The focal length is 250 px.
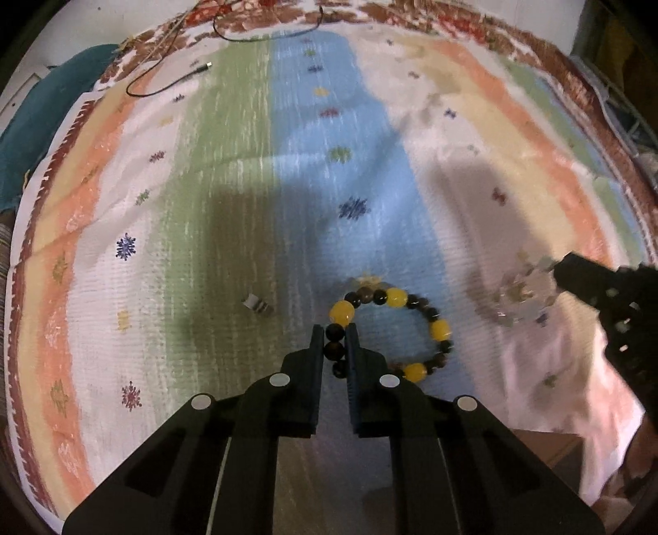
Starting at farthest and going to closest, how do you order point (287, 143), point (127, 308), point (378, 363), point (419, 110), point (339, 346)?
1. point (419, 110)
2. point (287, 143)
3. point (127, 308)
4. point (339, 346)
5. point (378, 363)

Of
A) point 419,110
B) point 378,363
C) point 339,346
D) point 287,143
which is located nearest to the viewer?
point 378,363

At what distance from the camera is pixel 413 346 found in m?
0.152

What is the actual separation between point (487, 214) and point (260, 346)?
0.671ft

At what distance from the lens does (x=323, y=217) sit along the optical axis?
17.8 centimetres

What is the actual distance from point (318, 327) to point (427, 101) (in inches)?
11.25

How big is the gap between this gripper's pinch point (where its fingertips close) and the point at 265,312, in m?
0.049

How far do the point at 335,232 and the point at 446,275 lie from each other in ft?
0.277

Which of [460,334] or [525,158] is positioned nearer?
[460,334]

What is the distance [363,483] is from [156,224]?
241 mm

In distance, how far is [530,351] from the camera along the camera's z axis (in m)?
0.148

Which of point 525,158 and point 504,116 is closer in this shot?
point 525,158

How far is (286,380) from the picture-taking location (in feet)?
0.264

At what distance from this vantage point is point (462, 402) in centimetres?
6.6

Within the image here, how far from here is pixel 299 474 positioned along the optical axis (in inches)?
4.60

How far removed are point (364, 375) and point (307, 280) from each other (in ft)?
0.290

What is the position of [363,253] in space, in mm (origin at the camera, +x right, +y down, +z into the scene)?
(20, -12, 170)

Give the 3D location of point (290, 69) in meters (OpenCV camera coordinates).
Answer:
(-0.056, -0.265, 0.250)

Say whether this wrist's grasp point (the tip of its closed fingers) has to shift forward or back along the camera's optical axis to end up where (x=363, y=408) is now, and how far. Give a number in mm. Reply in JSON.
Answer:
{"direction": "back", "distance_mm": 60}

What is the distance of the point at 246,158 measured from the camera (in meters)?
0.194

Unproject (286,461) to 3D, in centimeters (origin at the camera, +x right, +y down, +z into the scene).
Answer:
(-2.8, 11.5, 12.0)

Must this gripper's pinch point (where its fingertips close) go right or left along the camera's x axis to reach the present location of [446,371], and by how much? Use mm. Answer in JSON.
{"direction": "right", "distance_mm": 75}

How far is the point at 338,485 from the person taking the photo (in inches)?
4.60

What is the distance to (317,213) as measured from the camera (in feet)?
0.587

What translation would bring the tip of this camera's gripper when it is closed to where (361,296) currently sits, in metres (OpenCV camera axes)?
(0.017, -0.020, 0.017)

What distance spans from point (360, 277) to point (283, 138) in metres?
0.143

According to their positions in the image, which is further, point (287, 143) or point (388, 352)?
point (287, 143)
